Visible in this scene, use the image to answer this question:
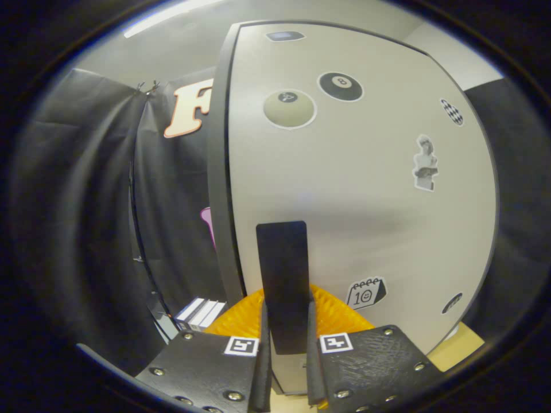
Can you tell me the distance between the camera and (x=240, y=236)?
0.156 m

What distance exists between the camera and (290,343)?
0.111 meters

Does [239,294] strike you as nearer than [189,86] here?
Yes

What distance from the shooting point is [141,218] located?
62.5 centimetres

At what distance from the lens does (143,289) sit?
610 millimetres

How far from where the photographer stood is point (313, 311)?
0.094 meters

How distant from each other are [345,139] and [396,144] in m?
0.058

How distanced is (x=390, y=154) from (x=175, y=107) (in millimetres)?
836

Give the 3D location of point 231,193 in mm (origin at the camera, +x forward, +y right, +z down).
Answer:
(156, -37, -13)

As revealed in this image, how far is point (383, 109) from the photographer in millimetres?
151

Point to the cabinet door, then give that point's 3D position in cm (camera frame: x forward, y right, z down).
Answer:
(364, 201), at (15.5, 7.9, -0.6)

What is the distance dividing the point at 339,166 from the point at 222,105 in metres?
0.129

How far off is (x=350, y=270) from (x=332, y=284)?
0.076ft

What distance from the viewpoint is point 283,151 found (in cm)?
15.4

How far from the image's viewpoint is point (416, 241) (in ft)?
0.513

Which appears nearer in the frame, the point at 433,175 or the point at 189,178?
the point at 433,175

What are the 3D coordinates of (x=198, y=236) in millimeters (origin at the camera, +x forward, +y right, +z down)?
(610, -268, 117)
